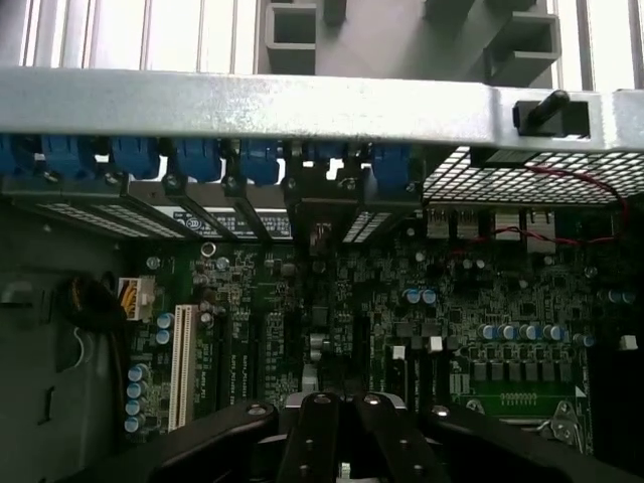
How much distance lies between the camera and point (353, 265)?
243 mm

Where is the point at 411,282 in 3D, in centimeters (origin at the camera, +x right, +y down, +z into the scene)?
(5.5, 2.2, 24.2)

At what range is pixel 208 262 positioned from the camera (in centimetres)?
24.0

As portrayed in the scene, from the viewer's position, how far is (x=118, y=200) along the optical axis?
0.140 m

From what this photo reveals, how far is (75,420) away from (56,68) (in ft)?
0.560

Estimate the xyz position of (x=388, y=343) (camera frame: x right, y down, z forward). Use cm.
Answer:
(4.0, 5.8, 23.6)

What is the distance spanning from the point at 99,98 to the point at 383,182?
0.275 ft

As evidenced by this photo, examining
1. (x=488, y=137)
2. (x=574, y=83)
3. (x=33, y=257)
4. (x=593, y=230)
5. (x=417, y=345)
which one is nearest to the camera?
(x=488, y=137)

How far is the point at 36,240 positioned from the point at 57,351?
0.173 feet

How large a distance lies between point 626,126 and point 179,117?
111 mm

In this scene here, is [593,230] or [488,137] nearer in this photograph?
[488,137]

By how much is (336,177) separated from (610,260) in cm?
21.2

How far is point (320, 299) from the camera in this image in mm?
239

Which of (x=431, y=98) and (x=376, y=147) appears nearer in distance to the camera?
(x=431, y=98)

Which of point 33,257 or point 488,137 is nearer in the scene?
point 488,137

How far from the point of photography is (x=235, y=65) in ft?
0.917

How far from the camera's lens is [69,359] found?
187 mm

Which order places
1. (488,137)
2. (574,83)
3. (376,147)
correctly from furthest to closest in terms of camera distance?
(574,83), (376,147), (488,137)

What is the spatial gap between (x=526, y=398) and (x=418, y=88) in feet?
0.699

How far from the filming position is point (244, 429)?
93 millimetres

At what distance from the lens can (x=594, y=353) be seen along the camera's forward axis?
0.239 m

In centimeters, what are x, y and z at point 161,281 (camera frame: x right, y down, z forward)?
(-9.5, 2.1, 23.6)

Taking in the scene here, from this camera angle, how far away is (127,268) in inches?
9.27
